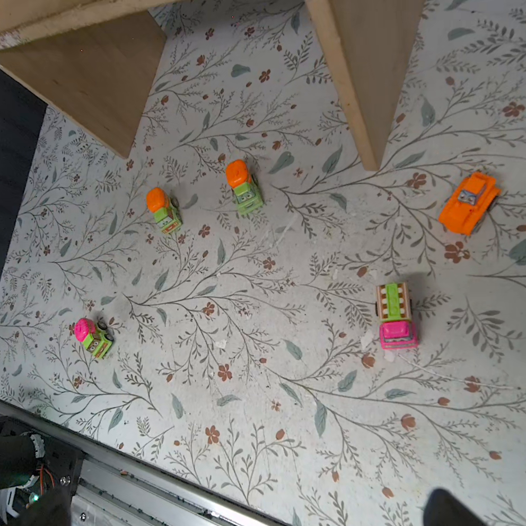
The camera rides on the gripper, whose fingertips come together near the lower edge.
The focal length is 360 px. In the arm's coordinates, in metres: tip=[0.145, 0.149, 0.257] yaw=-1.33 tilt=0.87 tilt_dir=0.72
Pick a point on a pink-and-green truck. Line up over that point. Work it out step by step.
Pink-and-green truck: pixel (396, 316)
Going straight down, the gripper lands at: (387, 441)
Error right in the image ≈ 0.023 m
Error up in the image ≈ 0.092 m
Image right, in the arm's axes = (cos(yaw), sin(yaw)) = (cos(-1.33), sin(-1.33)) = (0.238, -0.971)
Image up, in the arm's axes = (-sin(yaw), cos(yaw)) = (0.971, 0.238)
Move = error right * image right + error up * image up = 0.023 * (0.238, -0.971) + 0.092 * (0.971, 0.238) = (0.095, 0.000) m
Target = tip + move = (0.145, 0.149) + (0.095, 0.000) = (0.240, 0.149) m
Length of the move = sqrt(0.095^2 + 0.000^2) = 0.095 m
Already lined up (within 0.02 m)? 0.095 >= 0.02, so no
